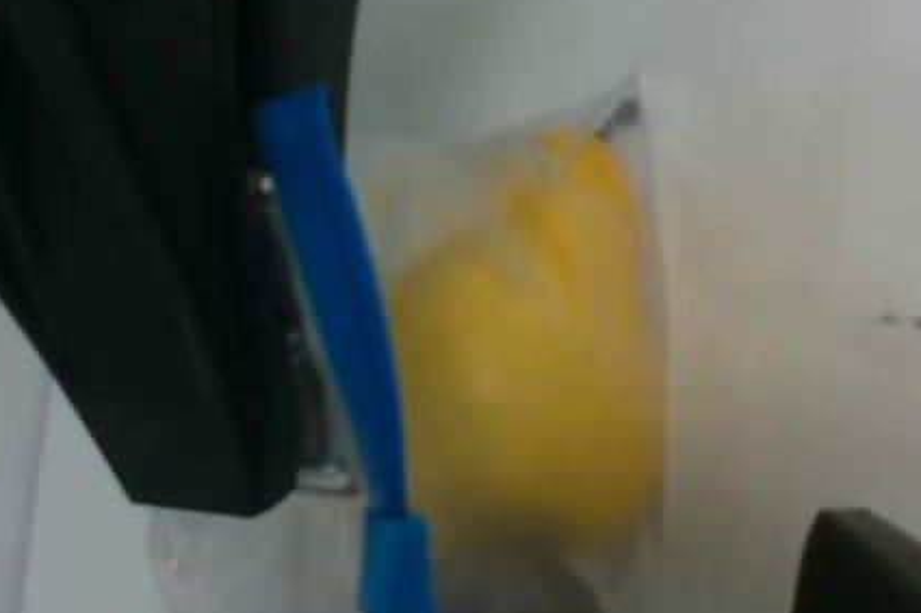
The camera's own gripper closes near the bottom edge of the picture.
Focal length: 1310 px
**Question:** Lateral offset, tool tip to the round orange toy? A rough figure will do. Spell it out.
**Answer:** right by one inch

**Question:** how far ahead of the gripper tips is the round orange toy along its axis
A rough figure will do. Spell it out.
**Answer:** three inches

